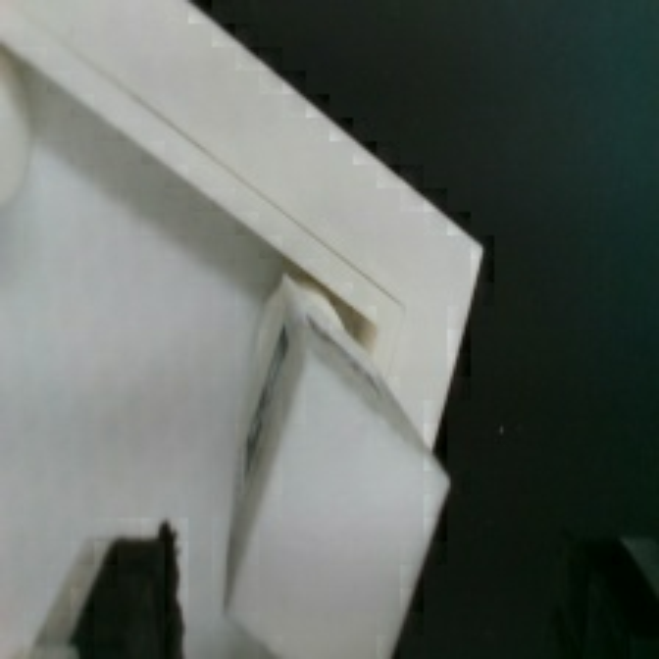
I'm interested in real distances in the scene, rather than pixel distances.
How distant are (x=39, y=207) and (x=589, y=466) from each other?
0.221 meters

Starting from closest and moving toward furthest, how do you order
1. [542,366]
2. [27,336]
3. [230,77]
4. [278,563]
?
1. [278,563]
2. [230,77]
3. [27,336]
4. [542,366]

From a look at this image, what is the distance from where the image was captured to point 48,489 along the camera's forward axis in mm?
168

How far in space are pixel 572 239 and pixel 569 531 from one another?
0.232 ft

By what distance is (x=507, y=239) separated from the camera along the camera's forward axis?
18.4cm

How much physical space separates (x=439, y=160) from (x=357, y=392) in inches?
4.20

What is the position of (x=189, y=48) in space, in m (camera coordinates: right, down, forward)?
(-0.042, -0.045, 0.137)

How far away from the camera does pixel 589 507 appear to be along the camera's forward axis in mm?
201

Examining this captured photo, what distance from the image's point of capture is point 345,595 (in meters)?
0.088

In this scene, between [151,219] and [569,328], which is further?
[569,328]

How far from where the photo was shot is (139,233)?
0.540 ft

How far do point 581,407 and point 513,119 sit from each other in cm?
7.5

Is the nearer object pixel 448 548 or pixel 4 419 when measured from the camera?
pixel 4 419

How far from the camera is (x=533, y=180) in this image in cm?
18.4

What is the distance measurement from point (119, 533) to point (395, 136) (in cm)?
13.3

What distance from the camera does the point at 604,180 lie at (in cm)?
18.8

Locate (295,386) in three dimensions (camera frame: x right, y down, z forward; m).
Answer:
(-0.007, 0.006, 0.084)

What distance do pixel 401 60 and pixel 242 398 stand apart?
0.092 m

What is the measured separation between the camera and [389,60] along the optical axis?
17.2 cm

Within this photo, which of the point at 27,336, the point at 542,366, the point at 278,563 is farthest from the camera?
the point at 542,366

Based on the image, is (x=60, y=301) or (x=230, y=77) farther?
(x=60, y=301)

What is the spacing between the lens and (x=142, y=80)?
0.136m

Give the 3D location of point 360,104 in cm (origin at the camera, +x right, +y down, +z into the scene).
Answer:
(1.0, -4.6, 17.2)
